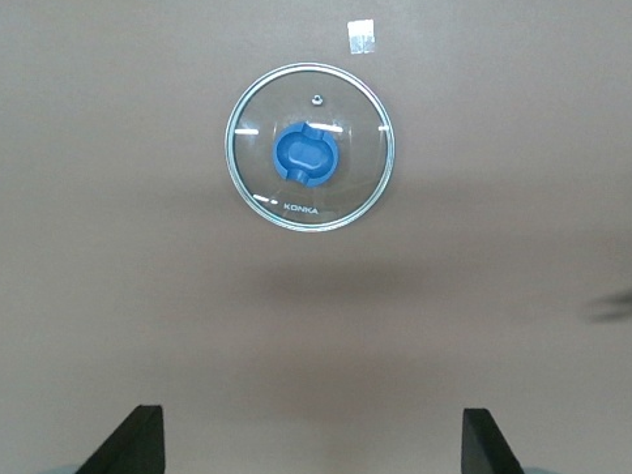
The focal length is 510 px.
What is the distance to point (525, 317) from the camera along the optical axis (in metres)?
0.553

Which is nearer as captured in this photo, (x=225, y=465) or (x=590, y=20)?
(x=590, y=20)

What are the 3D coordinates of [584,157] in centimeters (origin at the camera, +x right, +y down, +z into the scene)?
(27.6, -8.2, 50.1)

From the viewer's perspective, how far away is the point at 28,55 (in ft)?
1.657

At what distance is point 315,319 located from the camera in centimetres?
56.7

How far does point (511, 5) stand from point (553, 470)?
53.5 centimetres

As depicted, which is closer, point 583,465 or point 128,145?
point 128,145

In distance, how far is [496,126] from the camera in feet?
1.632

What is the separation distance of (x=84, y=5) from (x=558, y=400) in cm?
65.8

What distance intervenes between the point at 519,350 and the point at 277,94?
0.387 m

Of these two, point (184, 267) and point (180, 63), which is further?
point (184, 267)

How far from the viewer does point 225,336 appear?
579 millimetres

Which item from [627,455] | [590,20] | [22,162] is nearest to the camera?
[590,20]

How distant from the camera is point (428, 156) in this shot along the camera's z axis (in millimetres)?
510

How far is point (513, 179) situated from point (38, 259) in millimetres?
515

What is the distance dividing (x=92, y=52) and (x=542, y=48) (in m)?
0.439

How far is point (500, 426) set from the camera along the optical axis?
0.592 meters

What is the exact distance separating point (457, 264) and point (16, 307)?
49.1 centimetres

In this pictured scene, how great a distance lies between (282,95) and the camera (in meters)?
0.501

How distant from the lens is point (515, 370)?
0.571 m

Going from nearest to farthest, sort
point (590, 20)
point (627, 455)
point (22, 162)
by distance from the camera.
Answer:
point (590, 20) < point (22, 162) < point (627, 455)

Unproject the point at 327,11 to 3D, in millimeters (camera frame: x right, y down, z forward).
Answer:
(11, -215, 477)

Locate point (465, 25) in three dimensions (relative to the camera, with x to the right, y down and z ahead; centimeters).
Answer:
(14.4, -20.4, 47.3)
